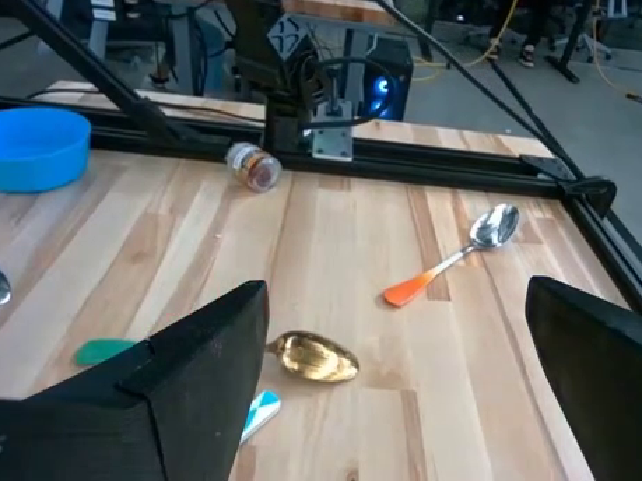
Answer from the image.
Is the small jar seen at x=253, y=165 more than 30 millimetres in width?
Yep
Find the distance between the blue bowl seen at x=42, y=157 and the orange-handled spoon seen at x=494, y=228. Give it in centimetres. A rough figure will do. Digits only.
46
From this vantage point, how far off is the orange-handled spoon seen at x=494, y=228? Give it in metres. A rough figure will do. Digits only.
0.49
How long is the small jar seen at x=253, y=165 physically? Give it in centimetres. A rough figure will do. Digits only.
6
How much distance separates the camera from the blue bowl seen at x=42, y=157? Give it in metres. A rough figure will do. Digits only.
0.44
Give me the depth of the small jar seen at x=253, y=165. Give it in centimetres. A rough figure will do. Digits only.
50
